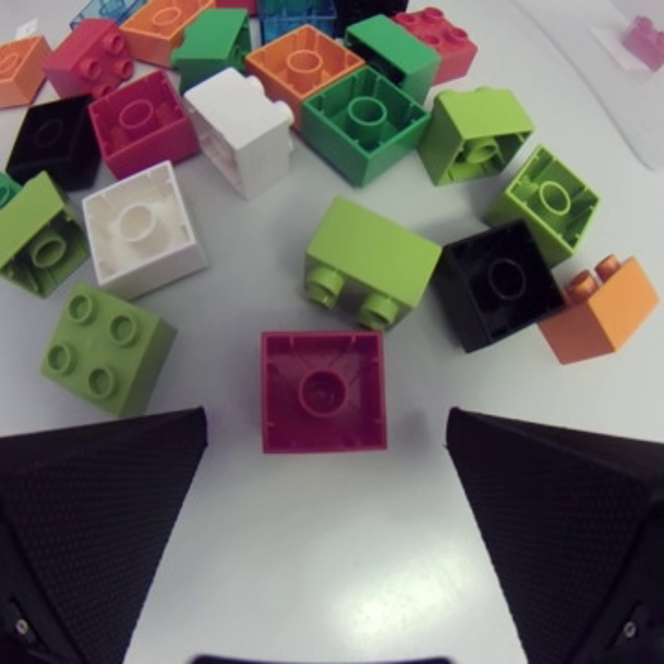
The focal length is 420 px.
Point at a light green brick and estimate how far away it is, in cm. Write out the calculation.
Position in the image: (371, 259)
Edges: (310, 240), (421, 295)
Apparent span = sqrt((421 - 310)^2 + (295 - 240)^2) = 124 px
True span: about 3.1 cm
Distance from the camera = focal length * true span / apparent span = 420 * 3.1 / 124 = 10.5 cm
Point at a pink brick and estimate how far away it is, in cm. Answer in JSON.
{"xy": [87, 63], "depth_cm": 12.0}
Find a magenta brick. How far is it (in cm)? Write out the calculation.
Position in the image: (321, 366)
Edges: (263, 393), (383, 389)
Apparent span = sqrt((383 - 263)^2 + (393 - 389)^2) = 120 px
True span: about 3.1 cm
Distance from the camera = focal length * true span / apparent span = 420 * 3.1 / 120 = 10.8 cm
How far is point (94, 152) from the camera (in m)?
0.134
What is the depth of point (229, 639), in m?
0.104
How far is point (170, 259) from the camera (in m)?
0.113
